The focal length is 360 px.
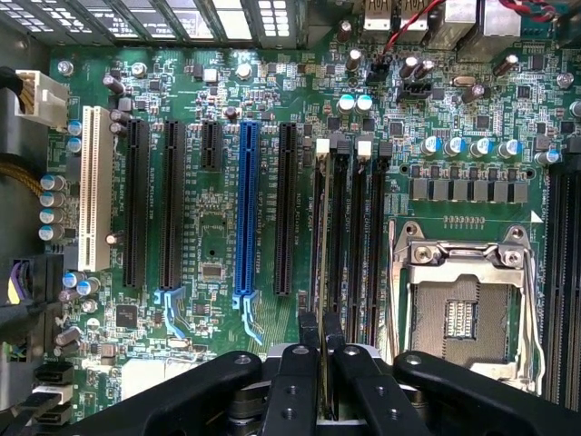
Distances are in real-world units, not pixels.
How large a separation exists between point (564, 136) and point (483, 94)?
53mm

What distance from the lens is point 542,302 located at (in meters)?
0.188

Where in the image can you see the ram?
(321, 272)

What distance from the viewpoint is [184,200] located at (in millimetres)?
196

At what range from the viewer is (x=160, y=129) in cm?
19.6

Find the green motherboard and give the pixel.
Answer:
(209,199)

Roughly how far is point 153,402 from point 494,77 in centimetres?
21.3

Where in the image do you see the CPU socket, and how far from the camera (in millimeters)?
(457, 309), 188 millimeters

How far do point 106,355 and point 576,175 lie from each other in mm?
270

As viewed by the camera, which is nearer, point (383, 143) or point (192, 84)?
point (383, 143)

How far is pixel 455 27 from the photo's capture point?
0.167m

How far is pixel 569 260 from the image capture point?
0.186m

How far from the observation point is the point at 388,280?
18.9cm

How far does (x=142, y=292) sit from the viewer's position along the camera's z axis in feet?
0.647

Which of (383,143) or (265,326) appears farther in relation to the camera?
(265,326)

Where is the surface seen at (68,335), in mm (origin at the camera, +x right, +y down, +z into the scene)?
(-121, 62, 193)

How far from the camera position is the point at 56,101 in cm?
18.5

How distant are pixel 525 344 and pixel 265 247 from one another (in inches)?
5.78

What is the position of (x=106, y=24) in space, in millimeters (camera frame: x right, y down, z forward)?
(-91, -99, 176)
